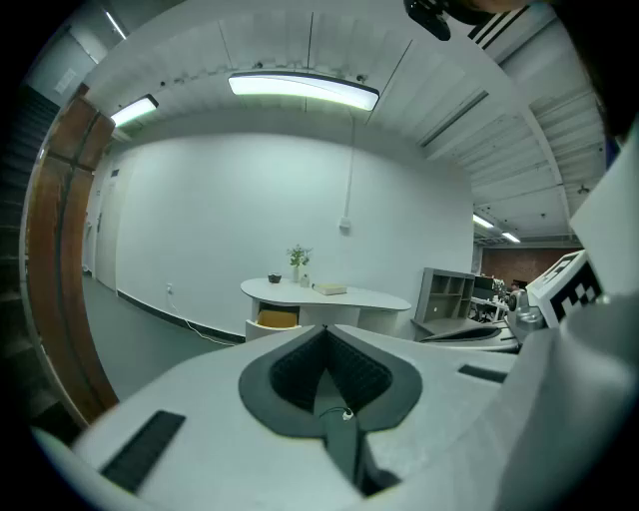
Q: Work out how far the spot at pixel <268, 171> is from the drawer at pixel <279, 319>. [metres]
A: 1.31 m.
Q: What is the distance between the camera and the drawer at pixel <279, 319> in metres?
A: 0.87 m.
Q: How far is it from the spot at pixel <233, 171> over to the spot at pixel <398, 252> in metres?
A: 1.88 m.
